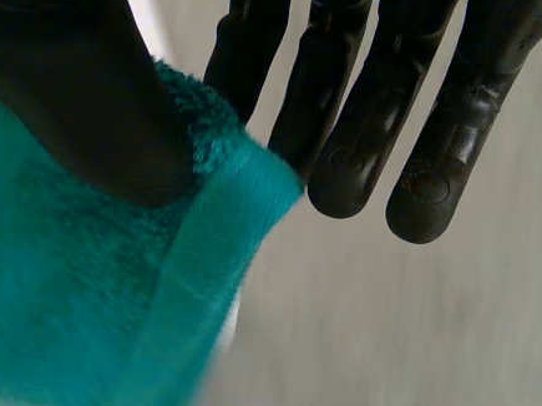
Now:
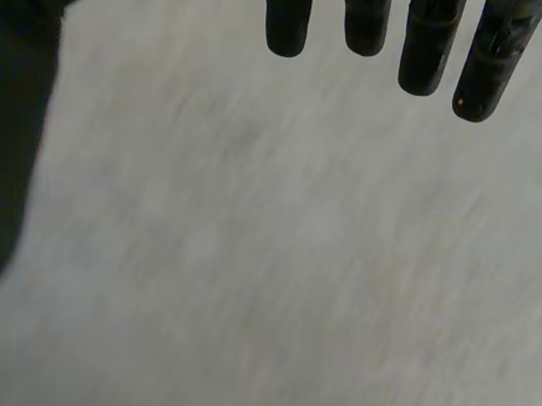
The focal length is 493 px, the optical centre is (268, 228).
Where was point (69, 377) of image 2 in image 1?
out of view
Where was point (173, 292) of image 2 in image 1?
out of view
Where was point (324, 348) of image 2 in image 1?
out of view
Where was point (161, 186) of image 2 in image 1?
[366, 328]
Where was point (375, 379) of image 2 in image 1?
out of view
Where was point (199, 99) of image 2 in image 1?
[425, 256]
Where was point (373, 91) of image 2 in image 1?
out of view
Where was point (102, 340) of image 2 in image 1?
out of view
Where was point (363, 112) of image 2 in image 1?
out of view
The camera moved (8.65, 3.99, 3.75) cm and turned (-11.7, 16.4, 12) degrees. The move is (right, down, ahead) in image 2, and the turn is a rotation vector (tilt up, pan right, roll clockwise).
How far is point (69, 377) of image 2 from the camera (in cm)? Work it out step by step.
In image 1: out of view, so can't triangulate
Depth by eye ~ 75.2 cm
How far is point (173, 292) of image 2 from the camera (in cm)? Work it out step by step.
In image 1: out of view, so can't triangulate
Depth by eye ~ 70.0 cm
